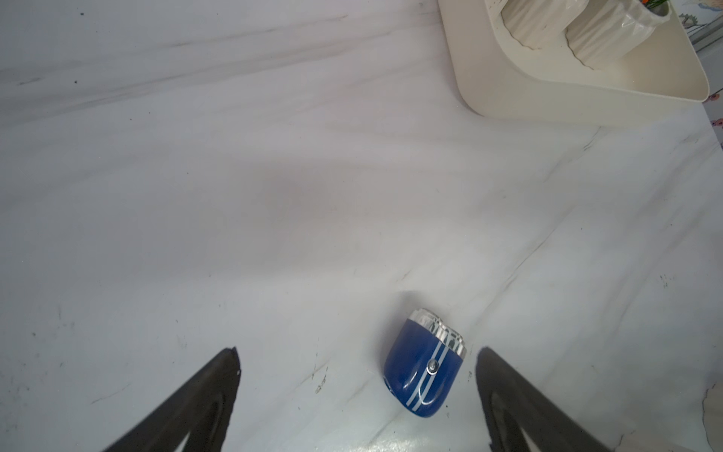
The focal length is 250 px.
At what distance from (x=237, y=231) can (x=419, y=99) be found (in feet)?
0.81

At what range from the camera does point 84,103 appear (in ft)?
0.69

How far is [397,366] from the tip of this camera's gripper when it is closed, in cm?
12.3

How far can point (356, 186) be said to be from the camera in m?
0.26

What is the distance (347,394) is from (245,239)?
0.15 metres

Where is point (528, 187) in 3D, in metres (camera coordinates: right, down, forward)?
(0.213, -0.038, 0.317)

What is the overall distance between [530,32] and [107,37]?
1.639ft

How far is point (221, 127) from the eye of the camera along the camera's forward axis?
0.775ft

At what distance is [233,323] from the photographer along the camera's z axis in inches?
7.93

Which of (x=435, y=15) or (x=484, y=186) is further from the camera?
(x=435, y=15)

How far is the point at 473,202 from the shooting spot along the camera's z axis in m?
0.29

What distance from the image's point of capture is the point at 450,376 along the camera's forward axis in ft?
0.67

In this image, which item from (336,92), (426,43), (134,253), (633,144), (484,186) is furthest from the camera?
(633,144)

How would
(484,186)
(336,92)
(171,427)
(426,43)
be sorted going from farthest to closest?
(426,43) → (484,186) → (336,92) → (171,427)

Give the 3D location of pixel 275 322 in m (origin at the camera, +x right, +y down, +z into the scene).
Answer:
(-0.068, 0.079, 0.209)

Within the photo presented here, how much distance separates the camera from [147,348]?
0.18 m

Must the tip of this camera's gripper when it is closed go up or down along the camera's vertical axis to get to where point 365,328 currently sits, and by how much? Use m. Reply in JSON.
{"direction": "down", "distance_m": 0.040}

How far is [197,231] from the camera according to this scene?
210 mm

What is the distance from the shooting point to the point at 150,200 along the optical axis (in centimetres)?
20.7

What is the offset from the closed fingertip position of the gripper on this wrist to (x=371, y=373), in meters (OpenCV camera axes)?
(0.011, 0.073, 0.122)

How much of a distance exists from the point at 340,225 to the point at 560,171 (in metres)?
0.31

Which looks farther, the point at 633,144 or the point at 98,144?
the point at 633,144

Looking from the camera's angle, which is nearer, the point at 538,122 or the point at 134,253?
the point at 134,253

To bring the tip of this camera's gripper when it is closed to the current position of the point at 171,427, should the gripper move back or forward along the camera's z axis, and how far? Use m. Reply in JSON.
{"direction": "back", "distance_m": 0.032}

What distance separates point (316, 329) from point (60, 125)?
0.846 feet

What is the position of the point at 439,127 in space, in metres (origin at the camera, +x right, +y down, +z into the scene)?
(0.097, -0.104, 0.303)

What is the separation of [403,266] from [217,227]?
171 mm
